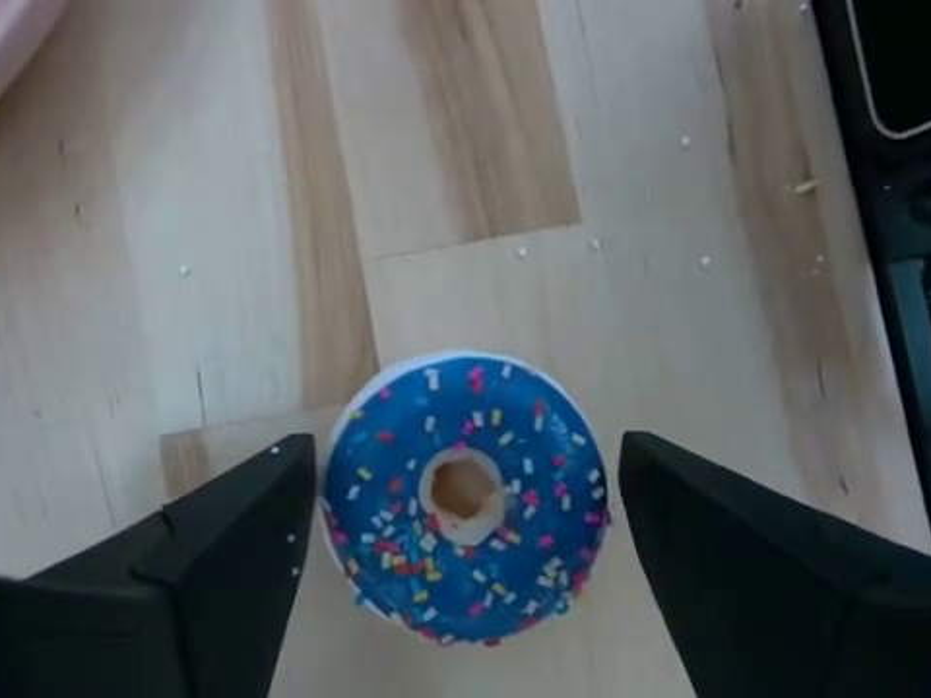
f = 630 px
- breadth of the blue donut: 46 millimetres
